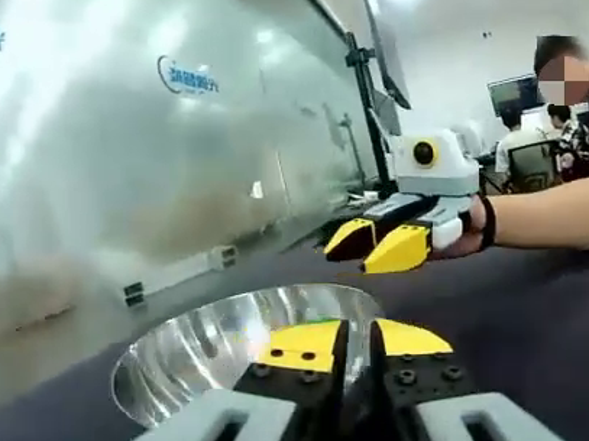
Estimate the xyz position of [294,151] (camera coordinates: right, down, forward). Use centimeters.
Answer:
(-0.4, -31.0, 135.4)

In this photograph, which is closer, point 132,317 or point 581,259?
point 581,259

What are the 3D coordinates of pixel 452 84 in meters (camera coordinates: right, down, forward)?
(1.855, -1.638, 3.063)

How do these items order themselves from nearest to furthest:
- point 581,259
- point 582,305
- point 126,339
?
point 582,305
point 581,259
point 126,339

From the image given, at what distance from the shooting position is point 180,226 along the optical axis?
720mm

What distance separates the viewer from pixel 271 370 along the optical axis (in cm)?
8.0

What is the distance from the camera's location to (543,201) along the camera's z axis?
27.8 centimetres

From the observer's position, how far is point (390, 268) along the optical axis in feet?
0.715

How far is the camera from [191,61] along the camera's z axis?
79.1cm

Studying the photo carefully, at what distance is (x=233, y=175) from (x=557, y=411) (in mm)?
944

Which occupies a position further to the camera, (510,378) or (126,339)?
(126,339)

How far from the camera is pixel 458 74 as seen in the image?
3.001 meters

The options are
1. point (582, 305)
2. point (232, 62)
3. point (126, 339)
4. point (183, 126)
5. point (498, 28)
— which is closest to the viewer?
point (582, 305)

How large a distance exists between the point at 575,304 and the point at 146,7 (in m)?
1.050

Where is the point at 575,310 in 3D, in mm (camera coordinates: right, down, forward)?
(278, 102, 204)

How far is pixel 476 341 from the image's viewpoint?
0.813 ft

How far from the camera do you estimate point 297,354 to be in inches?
3.45

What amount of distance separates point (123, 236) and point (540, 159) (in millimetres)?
2740

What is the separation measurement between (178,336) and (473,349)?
27.3 centimetres

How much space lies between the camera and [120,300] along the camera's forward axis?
52.8 cm

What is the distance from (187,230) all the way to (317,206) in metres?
0.866

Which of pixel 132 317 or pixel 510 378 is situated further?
pixel 132 317

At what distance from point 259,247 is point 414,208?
2.582ft
